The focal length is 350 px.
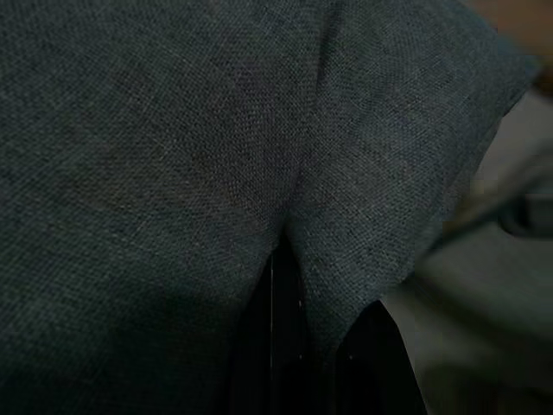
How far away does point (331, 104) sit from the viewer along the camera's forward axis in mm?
83

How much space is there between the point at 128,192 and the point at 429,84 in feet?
0.250

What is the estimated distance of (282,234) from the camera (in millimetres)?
85

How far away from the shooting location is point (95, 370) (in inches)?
2.34

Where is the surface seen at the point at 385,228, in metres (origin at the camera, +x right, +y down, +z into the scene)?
(0.023, 0.005, 0.072)

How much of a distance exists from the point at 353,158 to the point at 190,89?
38 mm

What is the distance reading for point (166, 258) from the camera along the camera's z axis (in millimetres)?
65

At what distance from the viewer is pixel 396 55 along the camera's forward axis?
9.0cm

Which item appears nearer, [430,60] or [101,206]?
[101,206]

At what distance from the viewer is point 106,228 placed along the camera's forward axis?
0.060 meters

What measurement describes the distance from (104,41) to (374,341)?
0.074 meters

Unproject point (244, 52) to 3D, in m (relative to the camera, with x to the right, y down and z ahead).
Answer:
(-0.006, -0.031, 0.071)

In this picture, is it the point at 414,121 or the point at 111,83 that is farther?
the point at 414,121

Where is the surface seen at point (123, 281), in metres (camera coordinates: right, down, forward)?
(-0.027, 0.013, 0.061)

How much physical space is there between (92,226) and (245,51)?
0.147 ft

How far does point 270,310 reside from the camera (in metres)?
0.070

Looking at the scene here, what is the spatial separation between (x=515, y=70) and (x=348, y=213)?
77 millimetres

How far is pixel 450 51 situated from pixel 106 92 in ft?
0.288

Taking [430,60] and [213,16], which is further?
[430,60]

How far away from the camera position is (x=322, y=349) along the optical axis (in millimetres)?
68

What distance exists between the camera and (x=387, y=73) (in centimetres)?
8.8
